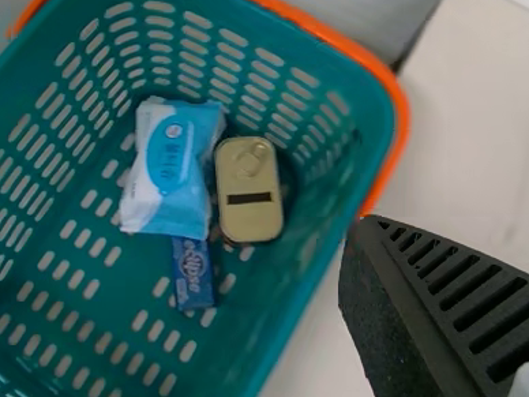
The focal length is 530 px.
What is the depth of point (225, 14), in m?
0.418
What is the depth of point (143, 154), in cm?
50.4
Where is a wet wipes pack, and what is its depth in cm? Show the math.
Pixel: (165, 198)
Edges: (161, 233), (181, 102)
Span in pixels = sqrt((181 - 161)**2 + (233 - 102)**2) = 133 px
Physical span ~ 12.7 cm
Depth = focal length * physical span / span in pixels = 530 * 12.7 / 133 = 50.6 cm
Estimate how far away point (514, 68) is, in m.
0.432
